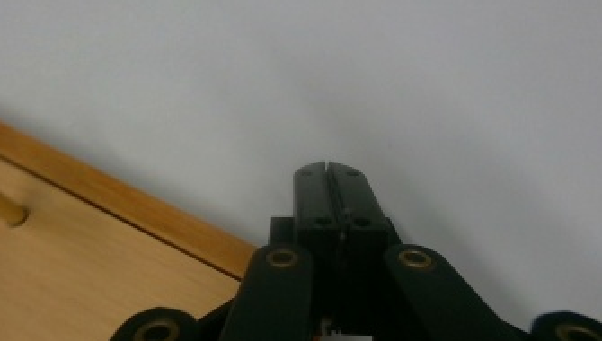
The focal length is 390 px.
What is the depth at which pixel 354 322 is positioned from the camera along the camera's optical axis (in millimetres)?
78

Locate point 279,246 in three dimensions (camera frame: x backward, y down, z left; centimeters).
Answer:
(-7.6, 1.5, 0.4)

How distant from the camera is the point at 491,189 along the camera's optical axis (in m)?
0.133

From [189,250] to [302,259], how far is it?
0.038m

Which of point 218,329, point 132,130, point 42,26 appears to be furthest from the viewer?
point 42,26

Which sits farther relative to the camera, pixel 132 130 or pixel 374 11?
pixel 374 11

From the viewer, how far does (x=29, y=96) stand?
0.473ft

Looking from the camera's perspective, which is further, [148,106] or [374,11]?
[374,11]

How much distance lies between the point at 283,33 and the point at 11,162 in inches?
4.37

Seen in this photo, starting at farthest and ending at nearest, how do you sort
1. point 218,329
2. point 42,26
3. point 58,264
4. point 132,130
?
point 42,26 > point 132,130 > point 58,264 > point 218,329

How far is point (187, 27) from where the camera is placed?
0.532 feet

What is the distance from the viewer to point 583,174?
0.449 ft

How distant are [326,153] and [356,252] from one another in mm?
64

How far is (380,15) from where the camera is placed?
6.63 inches

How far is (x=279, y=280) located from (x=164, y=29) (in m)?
0.134

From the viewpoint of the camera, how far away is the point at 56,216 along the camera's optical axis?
10.3 cm

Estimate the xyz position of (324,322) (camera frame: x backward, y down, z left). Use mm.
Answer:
(-78, 31, -5)

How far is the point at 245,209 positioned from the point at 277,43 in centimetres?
7.2

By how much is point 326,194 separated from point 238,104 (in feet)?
0.226

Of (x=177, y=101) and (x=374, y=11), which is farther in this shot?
(x=374, y=11)

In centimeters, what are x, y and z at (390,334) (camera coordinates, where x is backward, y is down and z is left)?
(-6.8, 2.9, -1.6)

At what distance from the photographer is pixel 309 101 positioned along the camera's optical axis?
0.147m

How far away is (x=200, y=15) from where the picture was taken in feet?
0.543
